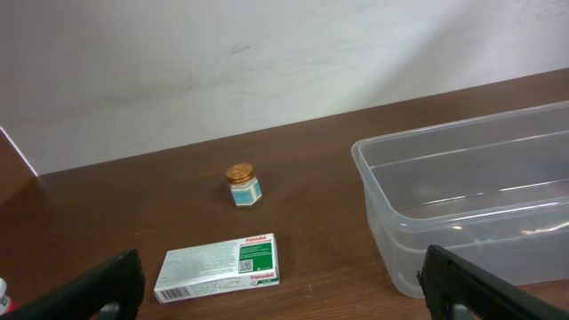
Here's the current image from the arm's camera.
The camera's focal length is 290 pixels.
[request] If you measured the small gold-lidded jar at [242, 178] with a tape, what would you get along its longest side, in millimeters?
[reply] 59 mm
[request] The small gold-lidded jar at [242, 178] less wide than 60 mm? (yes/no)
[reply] Yes
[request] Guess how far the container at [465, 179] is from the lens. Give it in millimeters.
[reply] 325 mm
